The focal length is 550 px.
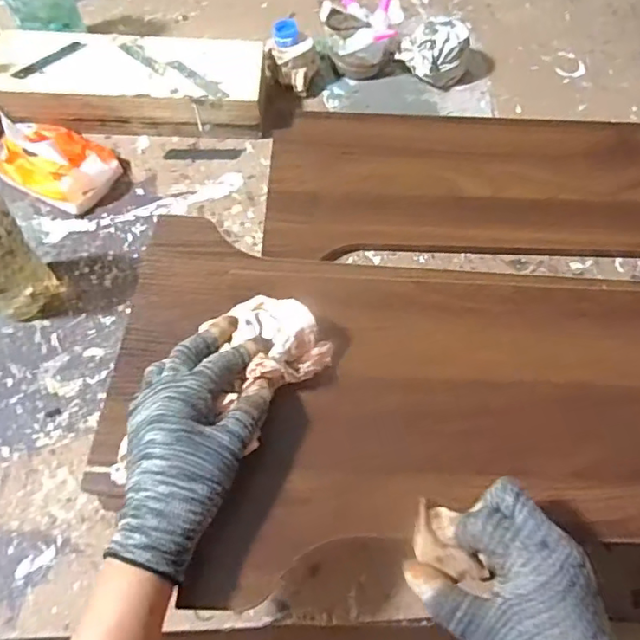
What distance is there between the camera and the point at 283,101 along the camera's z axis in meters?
0.75

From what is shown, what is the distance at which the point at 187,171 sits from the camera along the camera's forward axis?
72.0 cm

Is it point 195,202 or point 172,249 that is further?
point 195,202

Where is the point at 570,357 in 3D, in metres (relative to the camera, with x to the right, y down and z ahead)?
(0.225, 0.029, 0.487)

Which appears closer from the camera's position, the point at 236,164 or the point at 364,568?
the point at 364,568

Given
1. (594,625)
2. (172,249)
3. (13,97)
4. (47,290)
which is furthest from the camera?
(13,97)

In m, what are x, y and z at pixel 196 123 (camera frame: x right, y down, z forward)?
(-0.160, -0.263, 0.711)

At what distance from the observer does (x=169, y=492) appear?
371 millimetres

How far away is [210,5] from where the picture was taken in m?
0.84

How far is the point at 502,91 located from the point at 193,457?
2.290 ft

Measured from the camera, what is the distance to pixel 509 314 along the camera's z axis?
1.619 ft

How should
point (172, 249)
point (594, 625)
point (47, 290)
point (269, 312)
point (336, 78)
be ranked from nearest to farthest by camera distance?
point (594, 625)
point (269, 312)
point (172, 249)
point (47, 290)
point (336, 78)

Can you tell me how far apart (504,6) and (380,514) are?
83.0cm

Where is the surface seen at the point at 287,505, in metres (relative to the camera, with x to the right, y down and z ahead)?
(-0.021, 0.128, 0.412)

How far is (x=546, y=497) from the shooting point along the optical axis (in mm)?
425

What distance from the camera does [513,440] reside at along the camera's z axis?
0.47 metres

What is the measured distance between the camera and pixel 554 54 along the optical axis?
0.82 metres

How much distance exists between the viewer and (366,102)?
0.77 m

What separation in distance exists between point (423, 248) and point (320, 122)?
0.23m

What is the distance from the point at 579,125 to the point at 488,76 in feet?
0.53

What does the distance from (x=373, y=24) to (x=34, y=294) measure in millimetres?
559

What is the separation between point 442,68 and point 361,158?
8.28 inches

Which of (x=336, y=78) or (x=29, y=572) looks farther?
(x=336, y=78)
